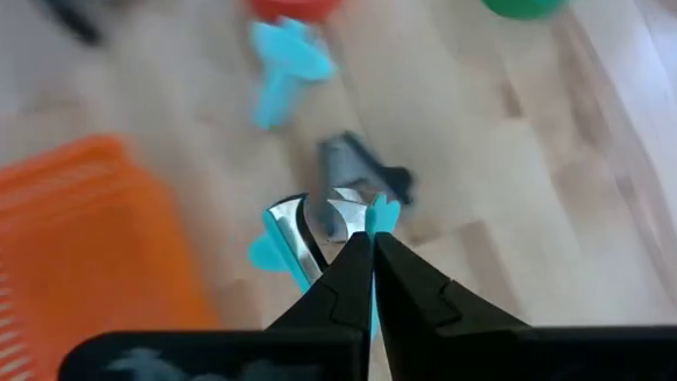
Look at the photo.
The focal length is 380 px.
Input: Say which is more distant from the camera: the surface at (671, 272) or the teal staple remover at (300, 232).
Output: The surface at (671, 272)
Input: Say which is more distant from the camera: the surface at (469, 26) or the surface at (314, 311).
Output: The surface at (469, 26)
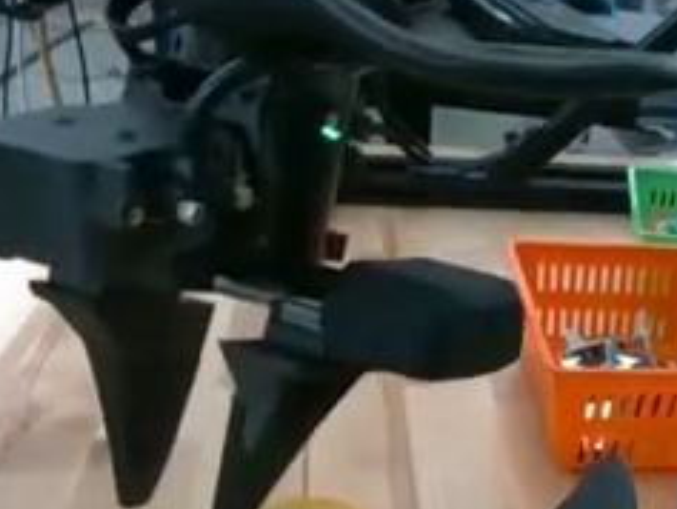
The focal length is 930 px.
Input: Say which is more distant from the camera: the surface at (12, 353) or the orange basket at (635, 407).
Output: The surface at (12, 353)
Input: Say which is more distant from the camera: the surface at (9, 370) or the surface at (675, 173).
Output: The surface at (675, 173)
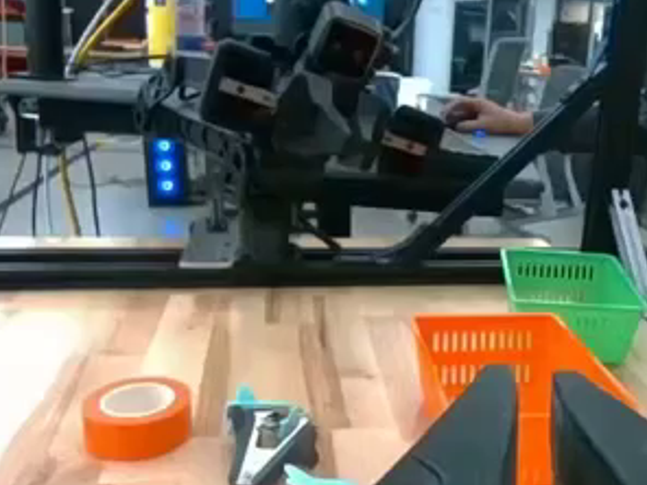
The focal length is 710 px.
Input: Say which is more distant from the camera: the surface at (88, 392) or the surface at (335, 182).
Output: The surface at (335, 182)
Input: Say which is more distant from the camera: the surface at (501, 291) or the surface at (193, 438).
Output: The surface at (501, 291)
